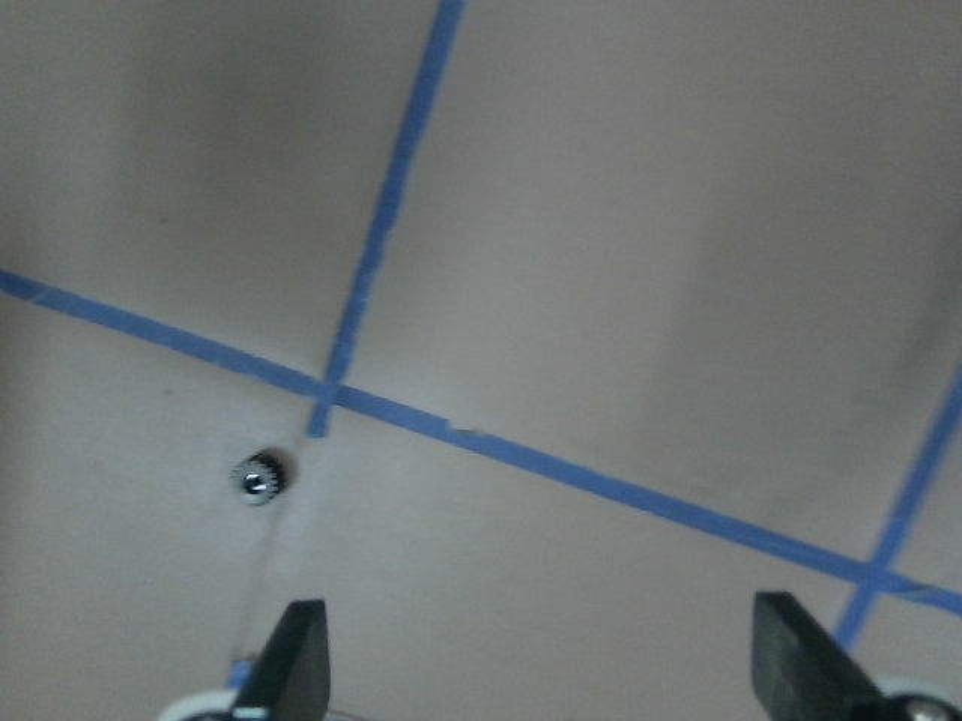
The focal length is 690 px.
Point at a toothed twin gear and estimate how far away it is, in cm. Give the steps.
Pixel: (259, 479)
Edges: (247, 458), (272, 497)
Size in pixels = √((272 − 247)² + (497 − 458)²) = 46 px
Real size ≈ 2.1 cm
Depth = focal length × real size ÷ size in pixels = 690 × 2.1 ÷ 46 = 31.5 cm
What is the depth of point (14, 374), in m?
0.319
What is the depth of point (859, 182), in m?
0.266
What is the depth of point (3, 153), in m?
0.302
